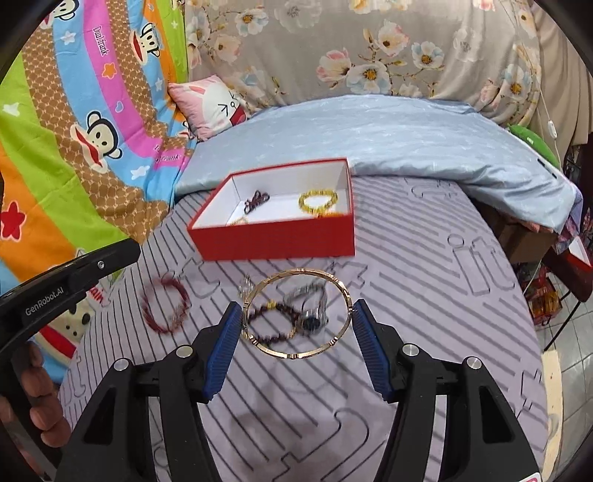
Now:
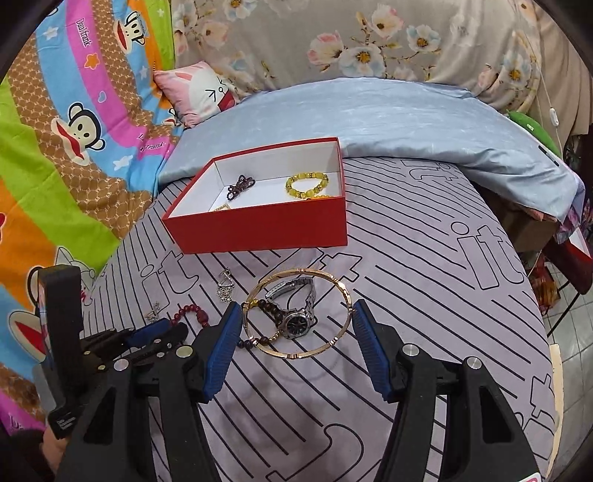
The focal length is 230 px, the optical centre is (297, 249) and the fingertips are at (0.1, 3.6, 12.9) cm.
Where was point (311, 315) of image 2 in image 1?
[323, 316]
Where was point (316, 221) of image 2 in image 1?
[326, 234]
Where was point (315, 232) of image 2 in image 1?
[326, 244]
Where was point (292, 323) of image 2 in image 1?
[307, 323]
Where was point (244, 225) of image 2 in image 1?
[261, 237]
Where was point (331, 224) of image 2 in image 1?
[340, 236]
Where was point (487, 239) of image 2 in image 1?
[481, 250]
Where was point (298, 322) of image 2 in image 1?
[312, 322]
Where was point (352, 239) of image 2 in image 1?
[359, 250]
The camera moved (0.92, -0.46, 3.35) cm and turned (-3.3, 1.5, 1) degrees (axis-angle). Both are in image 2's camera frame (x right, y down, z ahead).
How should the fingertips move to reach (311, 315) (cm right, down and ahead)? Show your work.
In image 1: (323, 316)
Lens distortion: small
Without the rotation = (323, 316) rotated by (3.3, -1.5, -1) degrees = (318, 301)
Disparity in y = 301 − 315 = -14 px
Pixels from centre = 301 − 249 = 52 px
Depth = (focal length × move down − pixels from centre × move ahead) ÷ disparity = (230 × (-0.46) − 52 × 3.35) ÷ (-14) = (-105.8 − 174.2) ÷ (-14) = -280 ÷ (-14) = 20.0 cm
Right of the camera ≈ 1.2 cm
Down from the camera ≈ 5.9 cm
From the fingertips = (right, down, depth) − fingertips = (1.2, 5.9, 20.0) − (0.1, 3.6, 12.9) = (1.1, 2.3, 7.1) cm
Between the fingers? no
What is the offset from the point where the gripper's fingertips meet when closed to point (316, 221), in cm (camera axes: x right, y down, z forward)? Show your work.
In image 1: (326, 234)
Lens distortion: small
Without the rotation = (326, 234) rotated by (3.3, -1.5, -1) degrees = (320, 220)
Disparity in x = 320 − 316 = 4 px, too small to triangulate
Depth by eye ≈ 23.6 cm
Right of the camera = (x − centre x) × depth ÷ focal length = (316 − 297) × 23.6 ÷ 230 = 1.9 cm
Down from the camera = (y − centre y) × depth ÷ focal length = (221 − 249) × 23.6 ÷ 230 = -2.9 cm
From the fingertips = (right, down, depth) − fingertips = (1.9, -2.9, 23.6) − (0.1, 3.6, 12.9) = (1.8, -6.5, 10.7) cm
Between the fingers? no
